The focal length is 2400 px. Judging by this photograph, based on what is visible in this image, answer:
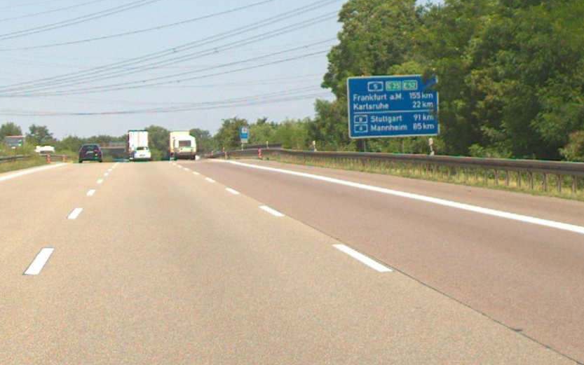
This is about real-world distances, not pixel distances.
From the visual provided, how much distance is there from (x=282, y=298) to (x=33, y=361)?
6120mm

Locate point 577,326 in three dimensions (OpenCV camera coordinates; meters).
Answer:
(2.20, 1.10, 18.64)

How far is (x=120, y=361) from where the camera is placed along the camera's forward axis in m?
16.0

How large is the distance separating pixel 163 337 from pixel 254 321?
156cm

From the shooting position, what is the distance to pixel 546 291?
22693mm

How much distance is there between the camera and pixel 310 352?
1660 centimetres

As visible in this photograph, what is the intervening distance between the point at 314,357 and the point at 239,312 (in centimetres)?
410

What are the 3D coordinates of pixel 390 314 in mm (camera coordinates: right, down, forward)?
(808, 1084, 19890)

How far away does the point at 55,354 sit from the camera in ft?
53.5

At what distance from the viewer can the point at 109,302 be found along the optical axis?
70.9 feet

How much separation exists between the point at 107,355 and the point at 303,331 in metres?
2.27

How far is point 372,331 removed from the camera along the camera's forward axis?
18.4 m

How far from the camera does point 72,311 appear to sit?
20.5 m

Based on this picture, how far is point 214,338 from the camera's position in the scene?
17764 mm

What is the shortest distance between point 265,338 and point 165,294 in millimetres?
4930

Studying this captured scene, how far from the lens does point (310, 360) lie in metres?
16.0

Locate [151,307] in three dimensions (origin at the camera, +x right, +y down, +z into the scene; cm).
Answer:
(-122, 108, 2083)
